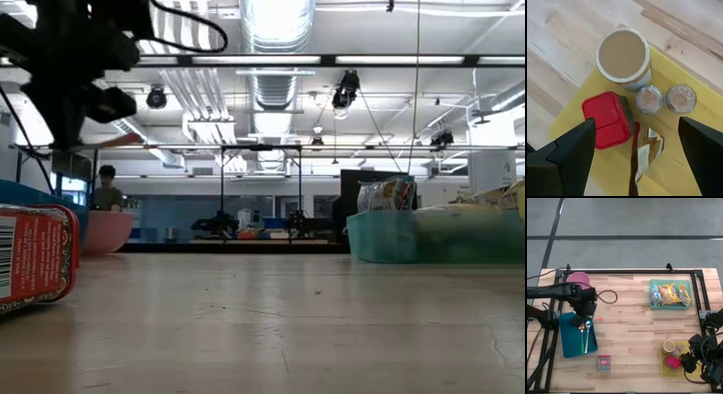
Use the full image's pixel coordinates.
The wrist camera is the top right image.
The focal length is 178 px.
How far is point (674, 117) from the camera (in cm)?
27.9
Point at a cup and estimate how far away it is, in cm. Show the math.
Pixel: (622, 57)
Edges: (595, 60), (650, 57)
Size in pixels = sqrt((650 - 595)^2 + (60 - 57)^2) = 55 px
Real size ≈ 5.8 cm
Distance from the camera = focal length * real size / size in pixels = 178 * 5.8 / 55 = 18.8 cm
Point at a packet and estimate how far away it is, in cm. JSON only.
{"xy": [648, 146], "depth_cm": 23.4}
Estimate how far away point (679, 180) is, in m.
0.272
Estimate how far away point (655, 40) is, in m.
0.292
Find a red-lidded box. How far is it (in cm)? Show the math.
Pixel: (605, 120)
Edges: (600, 94), (618, 143)
Size in pixels = sqrt((618 - 600)^2 + (143 - 94)^2) = 52 px
Real size ≈ 6.4 cm
Distance from the camera = focal length * real size / size in pixels = 178 * 6.4 / 52 = 21.9 cm
